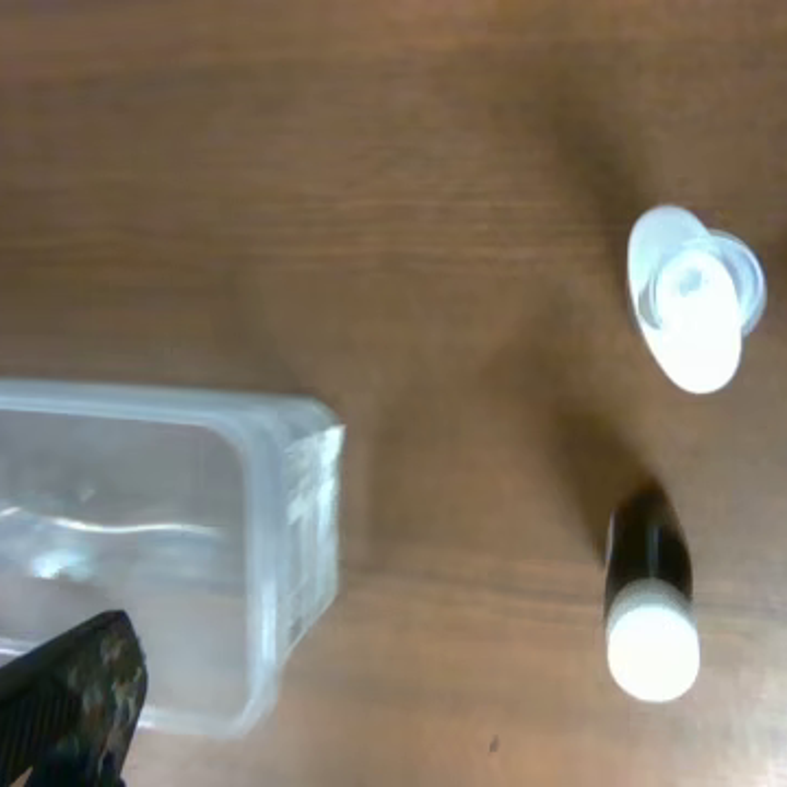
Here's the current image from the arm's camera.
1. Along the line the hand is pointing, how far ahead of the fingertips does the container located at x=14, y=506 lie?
27.1 cm
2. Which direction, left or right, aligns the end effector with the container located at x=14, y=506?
Left
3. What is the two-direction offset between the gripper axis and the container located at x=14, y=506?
Left 27.4 cm / down 16.0 cm
